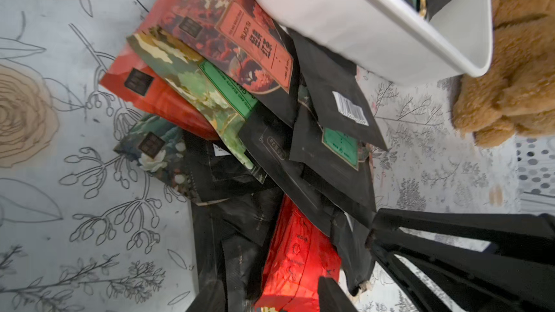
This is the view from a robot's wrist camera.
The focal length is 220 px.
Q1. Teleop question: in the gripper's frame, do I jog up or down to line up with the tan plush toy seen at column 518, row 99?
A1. Go up.

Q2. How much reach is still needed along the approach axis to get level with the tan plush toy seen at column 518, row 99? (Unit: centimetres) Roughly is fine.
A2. About 19 cm.

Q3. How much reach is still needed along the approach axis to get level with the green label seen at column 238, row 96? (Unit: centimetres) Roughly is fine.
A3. About 5 cm.

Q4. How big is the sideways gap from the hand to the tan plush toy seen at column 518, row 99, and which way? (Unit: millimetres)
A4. Roughly 292 mm to the right.

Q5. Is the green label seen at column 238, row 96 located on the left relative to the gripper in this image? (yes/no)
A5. Yes

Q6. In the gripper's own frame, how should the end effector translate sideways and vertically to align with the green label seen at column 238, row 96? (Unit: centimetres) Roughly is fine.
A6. The gripper should go 1 cm to the left and 7 cm up.

